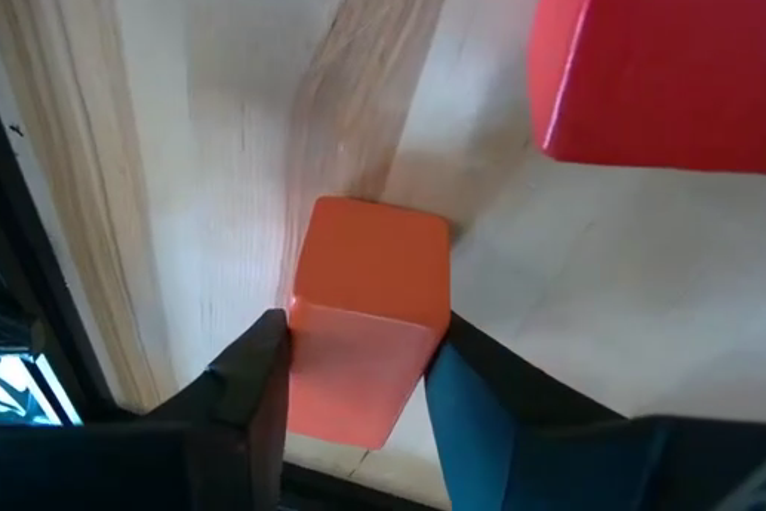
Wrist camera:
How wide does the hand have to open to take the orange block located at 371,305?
~28 mm
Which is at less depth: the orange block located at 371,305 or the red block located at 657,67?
the red block
